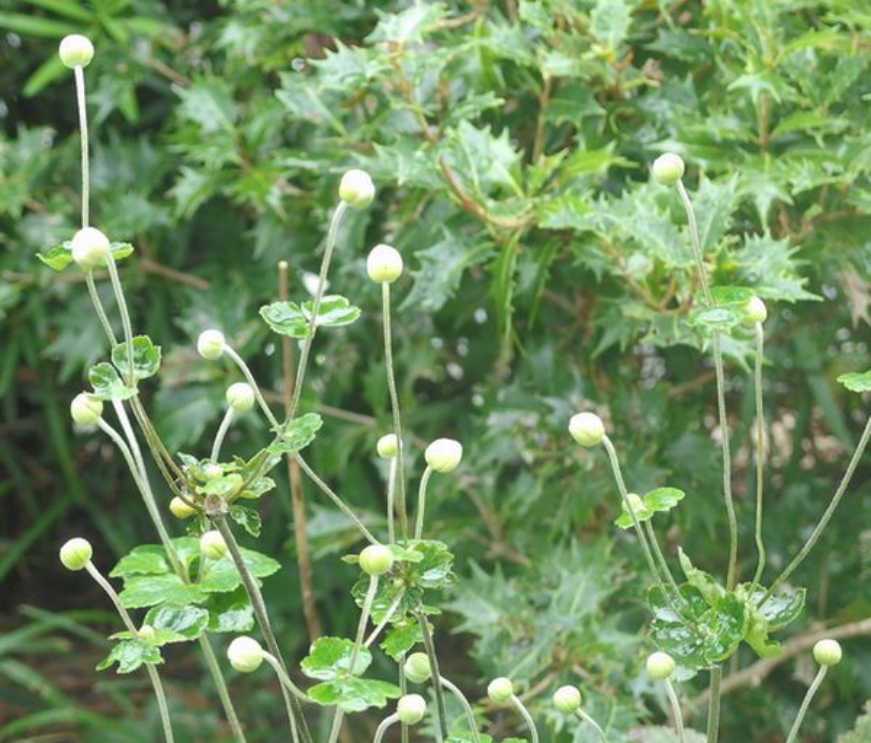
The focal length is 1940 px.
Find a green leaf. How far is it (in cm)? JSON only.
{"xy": [354, 694], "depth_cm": 57.0}
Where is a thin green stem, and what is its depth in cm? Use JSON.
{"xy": [761, 456], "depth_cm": 61.9}
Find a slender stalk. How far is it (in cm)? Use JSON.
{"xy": [720, 392], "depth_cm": 59.1}
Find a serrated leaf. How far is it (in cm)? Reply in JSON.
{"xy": [334, 659], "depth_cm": 59.3}
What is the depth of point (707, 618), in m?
0.611
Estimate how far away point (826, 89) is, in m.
0.912
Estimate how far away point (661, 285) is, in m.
0.915
